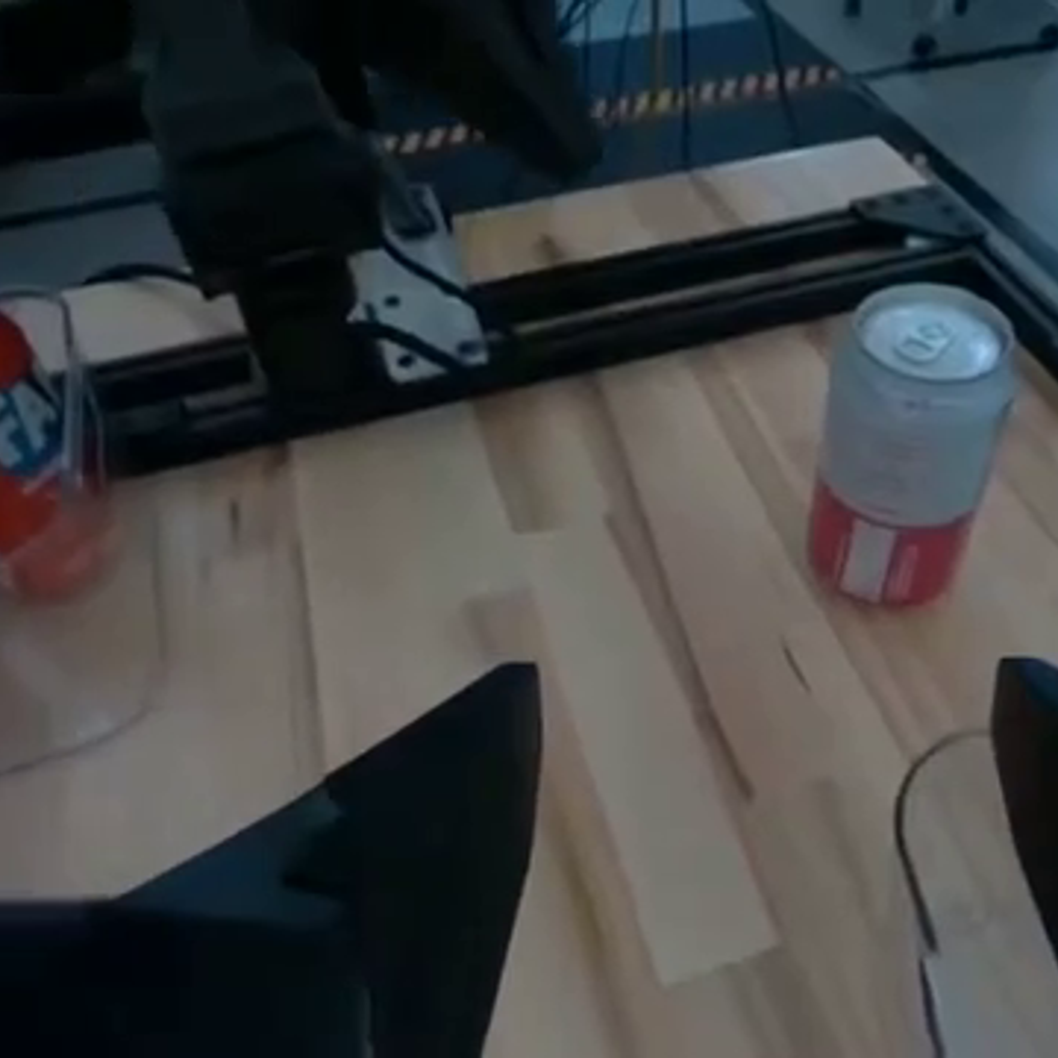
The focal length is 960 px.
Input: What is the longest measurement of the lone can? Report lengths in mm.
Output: It measures roughly 127 mm.
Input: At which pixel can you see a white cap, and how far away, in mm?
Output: I don't see the white cap anywhere in the frame.
